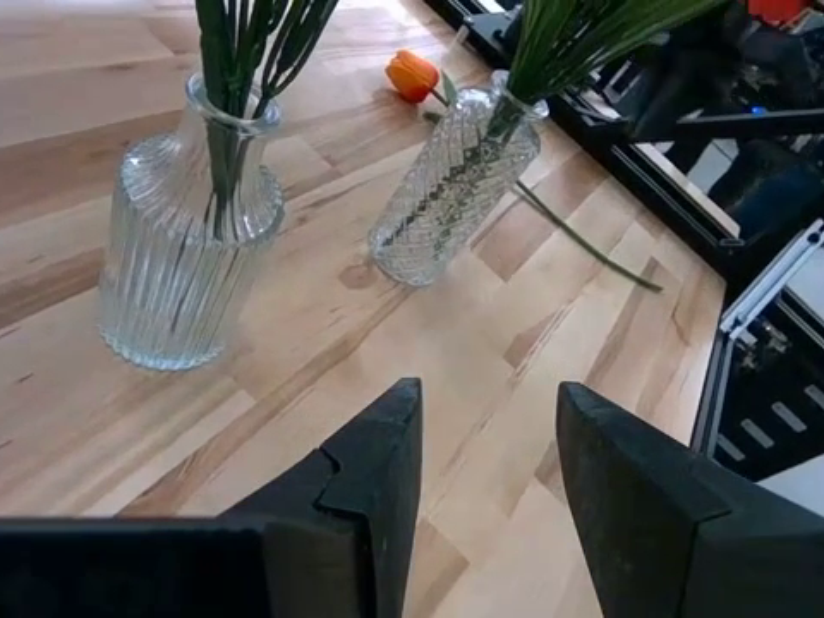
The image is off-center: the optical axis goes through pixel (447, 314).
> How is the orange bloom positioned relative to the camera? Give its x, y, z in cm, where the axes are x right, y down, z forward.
(-2.7, -20.3, 47.4)
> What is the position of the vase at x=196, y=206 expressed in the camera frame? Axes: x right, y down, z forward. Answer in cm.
(-8.6, -3.7, 19.1)
